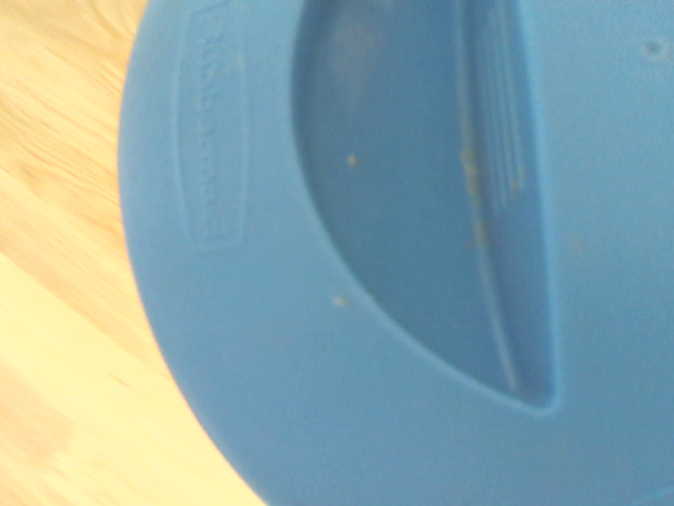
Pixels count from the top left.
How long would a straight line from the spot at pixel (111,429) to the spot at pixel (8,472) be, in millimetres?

Around 77 mm, point to point.

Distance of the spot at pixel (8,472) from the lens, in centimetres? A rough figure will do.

46 cm, roughly.

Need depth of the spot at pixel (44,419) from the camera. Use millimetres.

Close to 463 mm.

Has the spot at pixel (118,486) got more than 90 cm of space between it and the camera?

No

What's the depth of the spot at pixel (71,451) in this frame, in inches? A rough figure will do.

18 in, roughly.

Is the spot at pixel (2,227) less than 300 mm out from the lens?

No

